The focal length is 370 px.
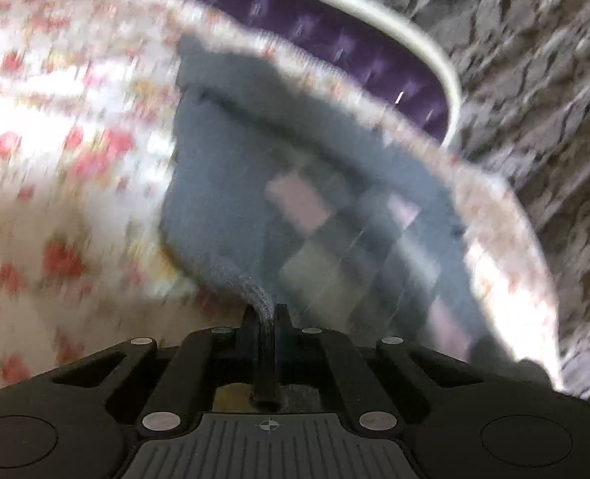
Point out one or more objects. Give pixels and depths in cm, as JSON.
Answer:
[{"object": "flowery bedspread", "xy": [2, 122], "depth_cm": 17.9}]

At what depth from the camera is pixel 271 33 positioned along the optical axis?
0.66 metres

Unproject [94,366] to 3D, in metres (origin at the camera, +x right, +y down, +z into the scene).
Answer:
(-0.049, 0.032, 0.077)

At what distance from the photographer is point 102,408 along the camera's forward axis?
6.0 cm

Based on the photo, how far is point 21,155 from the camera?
175 millimetres

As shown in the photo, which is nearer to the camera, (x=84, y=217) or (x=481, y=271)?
(x=84, y=217)

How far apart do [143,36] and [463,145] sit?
0.89 metres

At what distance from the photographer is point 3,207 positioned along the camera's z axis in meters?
0.14

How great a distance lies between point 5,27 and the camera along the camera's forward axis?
0.730 ft

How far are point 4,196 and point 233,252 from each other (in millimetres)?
136

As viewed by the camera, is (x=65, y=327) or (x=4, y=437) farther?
(x=65, y=327)

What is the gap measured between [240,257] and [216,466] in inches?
6.35

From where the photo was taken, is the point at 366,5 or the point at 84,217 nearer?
the point at 84,217

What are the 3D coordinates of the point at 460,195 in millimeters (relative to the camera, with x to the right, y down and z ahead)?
(319, -82, 646)

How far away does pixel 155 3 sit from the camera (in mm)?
454

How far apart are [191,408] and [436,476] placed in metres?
0.05

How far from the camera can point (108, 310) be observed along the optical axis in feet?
0.47

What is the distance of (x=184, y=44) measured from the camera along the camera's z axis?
36.0 centimetres
